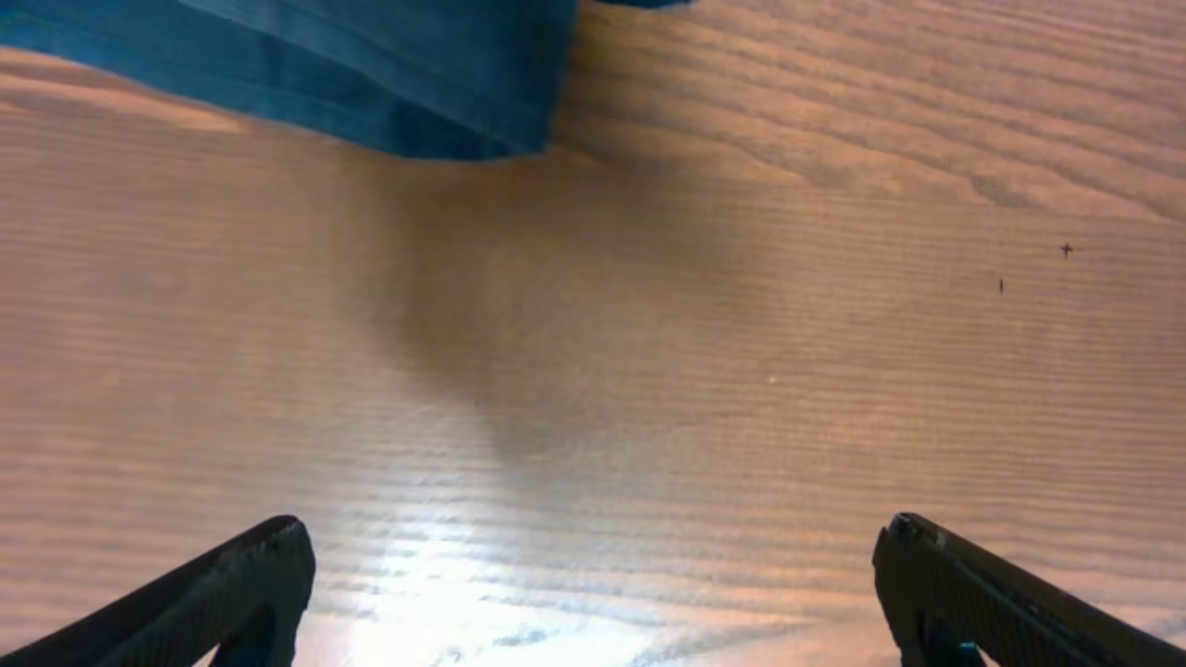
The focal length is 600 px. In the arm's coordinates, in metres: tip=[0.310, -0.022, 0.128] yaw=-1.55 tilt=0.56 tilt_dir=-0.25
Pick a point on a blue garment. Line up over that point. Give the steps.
Blue garment: pixel (421, 76)
Going straight down, the gripper lands at: (535, 451)
Gap right in the image ≈ -0.044 m
Gap up in the image ≈ 0.131 m
Image right, in the arm's axes = (cos(yaw), sin(yaw)) = (cos(-1.55), sin(-1.55)) = (0.021, -1.000)
Image up, in the arm's axes = (-sin(yaw), cos(yaw)) = (1.000, 0.021)
Move = gap right × image right + gap up × image up = -0.044 × (0.021, -1.000) + 0.131 × (1.000, 0.021) = (0.130, 0.047) m
New position = tip + move = (0.310, -0.022) + (0.130, 0.047) = (0.440, 0.025) m
Length of the move = √(0.130² + 0.047²) = 0.138 m
Lined up already (within 0.02 m)? 0.138 ≥ 0.02, so no
